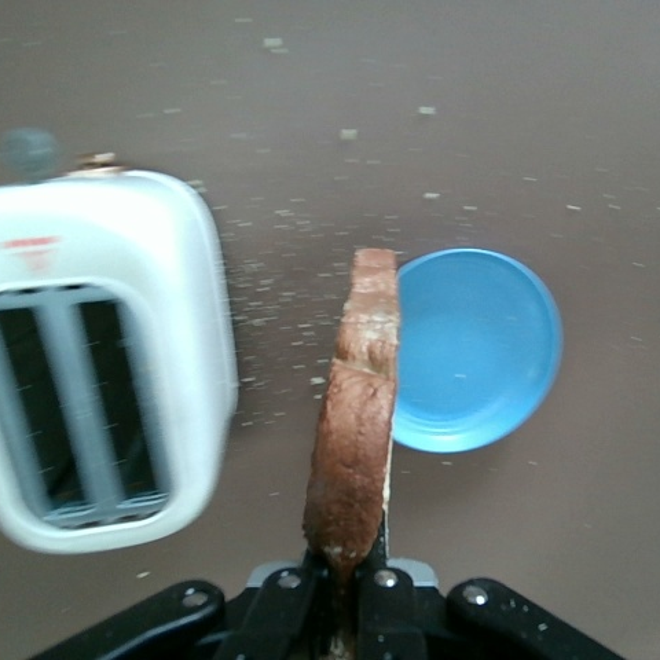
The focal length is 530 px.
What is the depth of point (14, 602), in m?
0.501
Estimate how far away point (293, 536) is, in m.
0.541
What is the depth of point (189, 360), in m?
0.308
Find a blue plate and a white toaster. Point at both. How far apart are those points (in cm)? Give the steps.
Blue plate: at (480, 336), depth ≈ 50.6 cm
White toaster: at (90, 374), depth ≈ 30.0 cm
Gap across the image ≈ 25.9 cm
Depth gap = 50.6 - 30.0 = 20.6 cm
Straight-line distance = sqrt(gap across the image^2 + depth gap^2) = sqrt(25.9^2 + 20.6^2) = 33.1 cm
